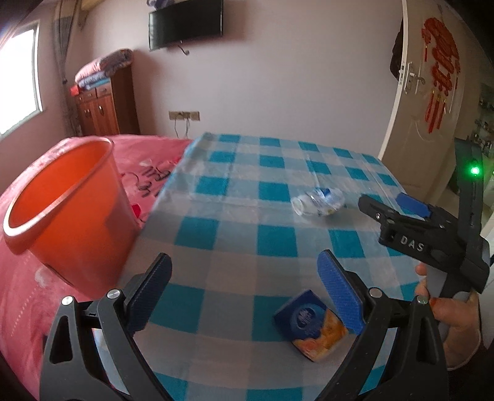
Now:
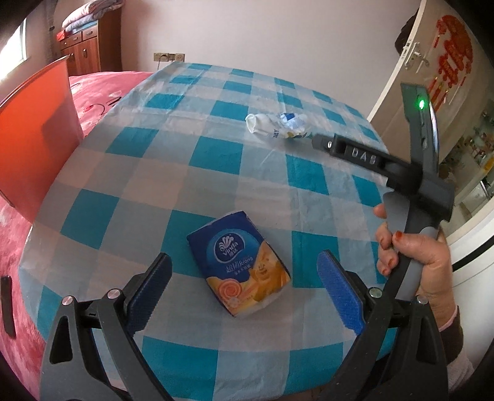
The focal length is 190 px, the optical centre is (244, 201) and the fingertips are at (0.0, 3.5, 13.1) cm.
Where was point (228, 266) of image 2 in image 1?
[306, 330]
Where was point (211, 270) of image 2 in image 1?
[295, 335]
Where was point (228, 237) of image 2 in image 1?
[304, 311]
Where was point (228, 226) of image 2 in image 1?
[301, 303]
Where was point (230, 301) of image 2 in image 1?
[310, 353]
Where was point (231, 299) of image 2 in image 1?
[310, 351]
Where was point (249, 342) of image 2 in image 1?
[324, 376]
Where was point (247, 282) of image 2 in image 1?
[319, 338]
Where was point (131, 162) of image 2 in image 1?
[204, 255]
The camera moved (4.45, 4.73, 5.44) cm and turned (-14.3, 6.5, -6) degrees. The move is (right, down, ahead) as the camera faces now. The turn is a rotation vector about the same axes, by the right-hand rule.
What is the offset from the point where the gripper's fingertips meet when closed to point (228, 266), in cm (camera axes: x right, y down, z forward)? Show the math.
In image 1: (306, 330)
Lens distortion: too large to triangulate
Depth by eye ≈ 13.4 cm
Right of the camera ≈ -1.2 cm
Down from the camera ≈ 4.8 cm
Offset = (right, down, depth) - fingertips = (-1.2, 4.8, 13.4) - (0.0, 3.5, 13.1) = (-1.2, 1.3, 0.3) cm
Would closing now pinch that exact spot? maybe
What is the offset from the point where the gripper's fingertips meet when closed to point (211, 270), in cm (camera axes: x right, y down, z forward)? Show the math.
In image 1: (295, 335)
Lens distortion: too large to triangulate
Depth by eye ≈ 13.1 cm
Right of the camera ≈ -2.4 cm
Down from the camera ≈ 5.0 cm
Offset = (right, down, depth) - fingertips = (-2.4, 5.0, 13.1) - (0.0, 3.5, 13.1) = (-2.4, 1.5, 0.0) cm
Would closing now pinch that exact spot? maybe
